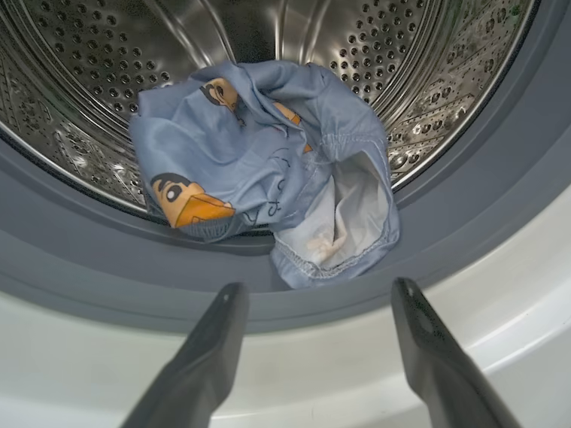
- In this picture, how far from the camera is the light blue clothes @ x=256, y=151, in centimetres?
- Approx. 22.4 cm
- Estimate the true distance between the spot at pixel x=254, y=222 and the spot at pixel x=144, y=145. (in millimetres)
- Approx. 75 mm
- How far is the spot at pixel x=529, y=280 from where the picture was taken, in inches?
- Approx. 7.4 in
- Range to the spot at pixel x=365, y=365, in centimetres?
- Approx. 21.1 cm
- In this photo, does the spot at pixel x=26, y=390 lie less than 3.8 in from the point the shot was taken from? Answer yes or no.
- No
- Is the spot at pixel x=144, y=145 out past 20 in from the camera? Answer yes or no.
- No
